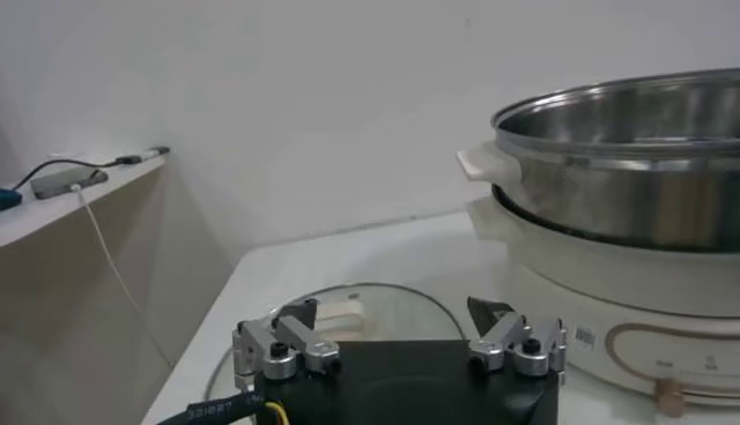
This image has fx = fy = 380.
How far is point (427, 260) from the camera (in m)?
0.586
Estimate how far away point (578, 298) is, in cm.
31.7
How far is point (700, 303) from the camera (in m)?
0.262
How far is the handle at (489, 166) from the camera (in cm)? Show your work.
Real size ≈ 4.1 cm
Endpoints: (467, 177), (510, 156)
Apparent size = √((510 - 467)² + (177 - 156)²) = 48 px
Depth = focal length · real size / apparent size = 380 · 4.1 / 48 = 32.5 cm
